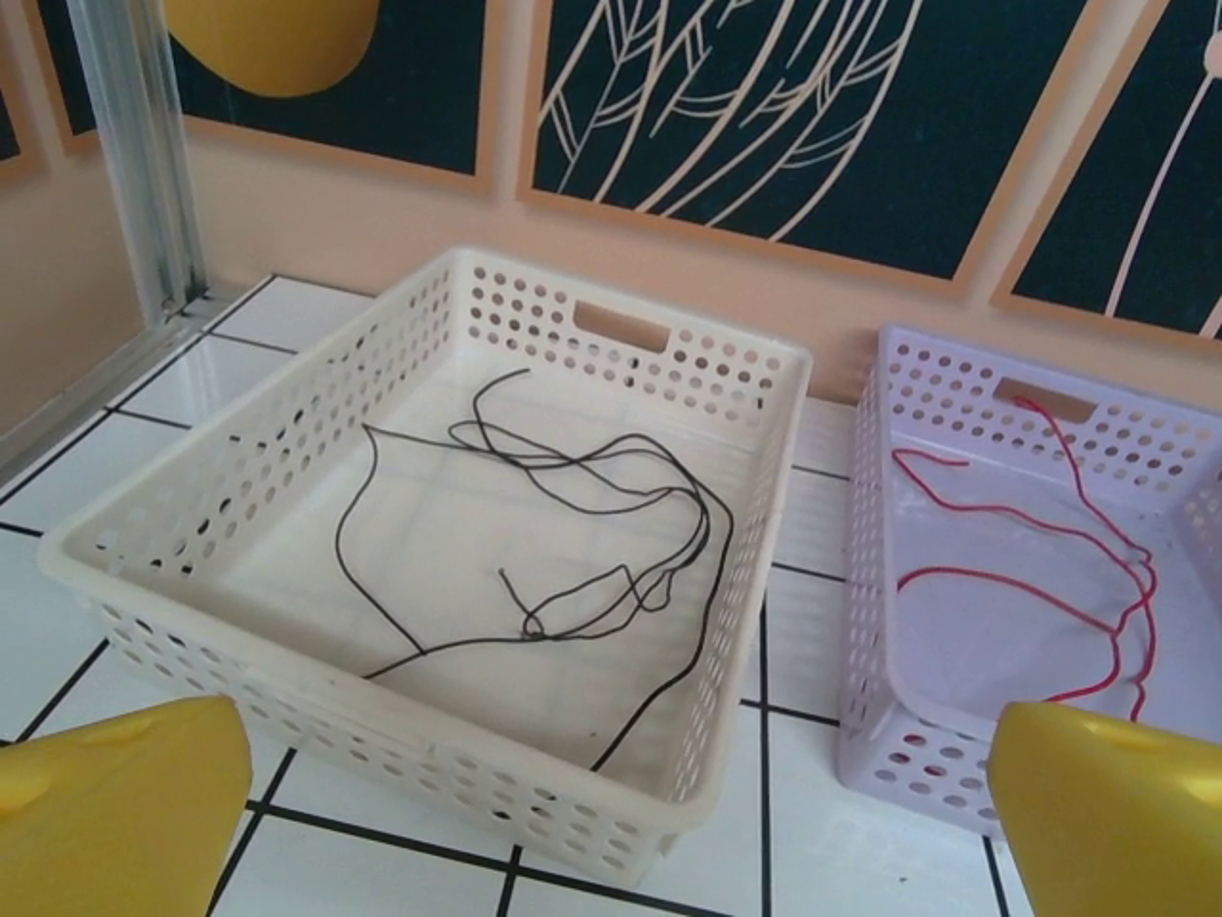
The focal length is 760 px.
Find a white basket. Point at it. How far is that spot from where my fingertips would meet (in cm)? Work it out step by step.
Where the fingertips would meet: at (618, 738), depth ~ 9.4 cm
White basket: at (201, 558), depth ~ 34.9 cm
Forward = object depth - fingertip depth = 34.9 - 9.4 = 25.5 cm
Right of the fingertips ~ -19.0 cm
Down from the fingertips ~ 1.0 cm
Total distance = sqrt(forward**2 + right**2 + down**2) = sqrt(25.5**2 + (-19.0)**2 + 1.0**2) = 31.8 cm
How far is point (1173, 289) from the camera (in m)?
0.519
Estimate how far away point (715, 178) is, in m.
0.517
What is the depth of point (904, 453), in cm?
55.0
